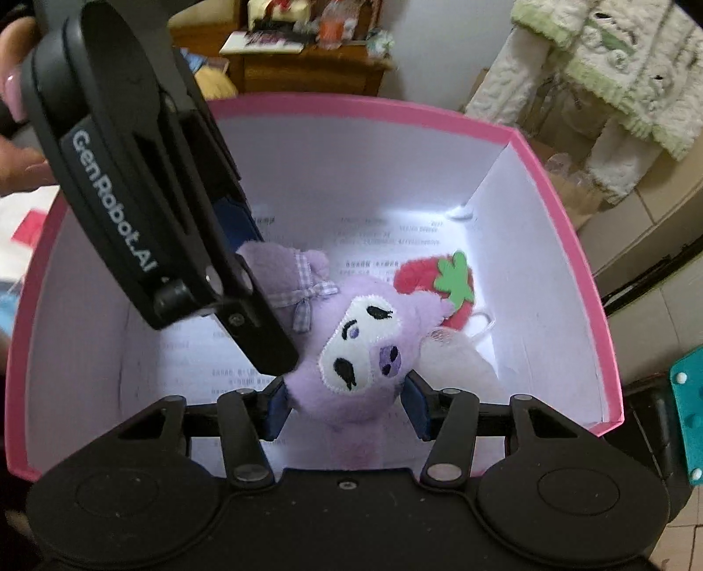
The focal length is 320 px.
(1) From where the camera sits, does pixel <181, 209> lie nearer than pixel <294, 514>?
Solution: No.
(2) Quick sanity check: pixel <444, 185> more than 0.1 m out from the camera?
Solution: Yes.
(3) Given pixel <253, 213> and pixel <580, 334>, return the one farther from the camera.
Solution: Pixel <253, 213>.
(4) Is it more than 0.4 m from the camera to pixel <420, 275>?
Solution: No.
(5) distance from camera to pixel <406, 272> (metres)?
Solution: Around 0.230 m.
